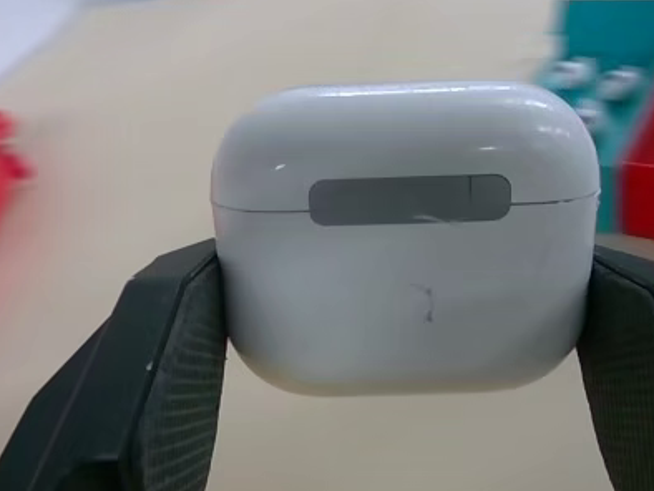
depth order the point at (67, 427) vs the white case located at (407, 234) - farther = The white case located at (407, 234)
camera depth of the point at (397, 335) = 9.1 cm
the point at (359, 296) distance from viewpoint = 8.9 cm
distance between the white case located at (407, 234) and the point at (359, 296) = 1.1 cm
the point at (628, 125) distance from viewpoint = 31.7 cm
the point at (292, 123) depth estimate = 8.5 cm
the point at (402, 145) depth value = 8.3 cm
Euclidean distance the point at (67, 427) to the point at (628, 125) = 31.8 cm
